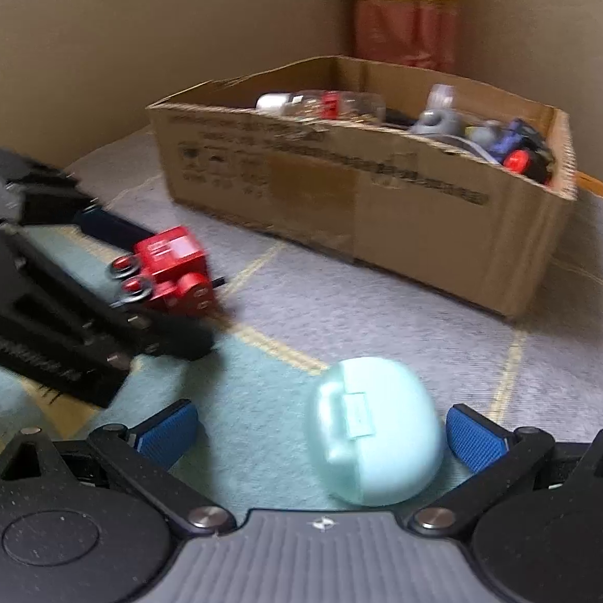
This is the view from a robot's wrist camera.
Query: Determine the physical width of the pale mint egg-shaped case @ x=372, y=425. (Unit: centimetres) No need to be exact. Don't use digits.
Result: five centimetres
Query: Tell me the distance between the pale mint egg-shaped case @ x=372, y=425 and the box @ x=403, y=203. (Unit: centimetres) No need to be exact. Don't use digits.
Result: ten centimetres
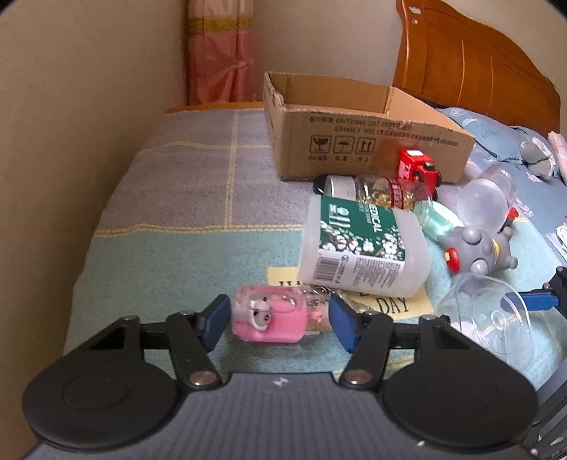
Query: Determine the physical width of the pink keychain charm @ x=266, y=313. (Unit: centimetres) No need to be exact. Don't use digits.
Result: three centimetres
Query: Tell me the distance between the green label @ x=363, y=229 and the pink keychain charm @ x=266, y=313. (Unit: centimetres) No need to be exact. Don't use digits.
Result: eight centimetres
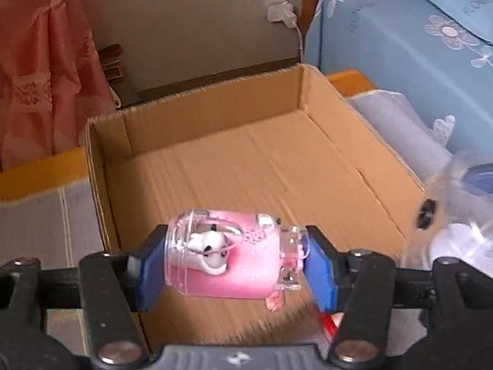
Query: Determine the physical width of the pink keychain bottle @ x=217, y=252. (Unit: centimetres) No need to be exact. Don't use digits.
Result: three centimetres
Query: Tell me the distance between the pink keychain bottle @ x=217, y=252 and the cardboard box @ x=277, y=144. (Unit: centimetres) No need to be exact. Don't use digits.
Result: thirty-two centimetres
